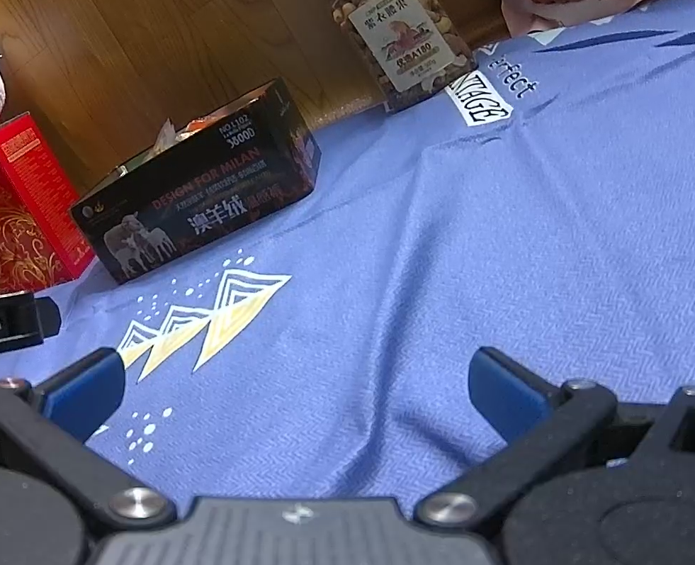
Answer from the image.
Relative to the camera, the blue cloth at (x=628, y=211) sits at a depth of twenty-one centimetres.
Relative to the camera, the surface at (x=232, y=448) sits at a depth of twenty-two centimetres.
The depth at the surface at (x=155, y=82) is fifty-six centimetres.
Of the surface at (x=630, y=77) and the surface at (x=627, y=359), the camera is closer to the surface at (x=627, y=359).
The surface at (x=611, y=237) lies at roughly twenty-one centimetres from the camera.
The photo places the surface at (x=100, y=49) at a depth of fifty-three centimetres.
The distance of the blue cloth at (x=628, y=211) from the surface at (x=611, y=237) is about two centimetres.
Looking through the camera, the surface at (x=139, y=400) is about twenty-eight centimetres away.
